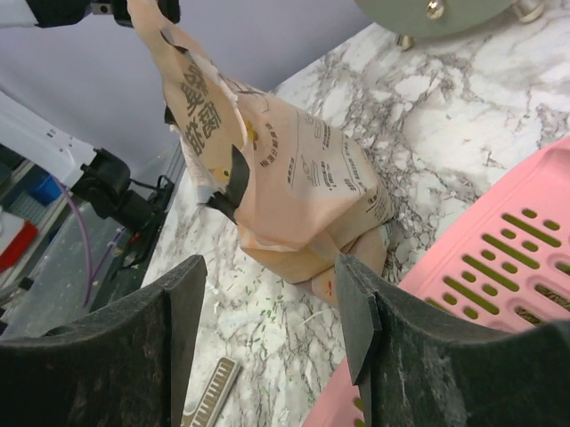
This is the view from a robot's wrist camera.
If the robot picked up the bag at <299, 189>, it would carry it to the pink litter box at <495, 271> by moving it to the right in the frame.
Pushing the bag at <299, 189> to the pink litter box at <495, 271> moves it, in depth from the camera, closer
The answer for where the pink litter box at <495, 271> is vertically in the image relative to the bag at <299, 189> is down.
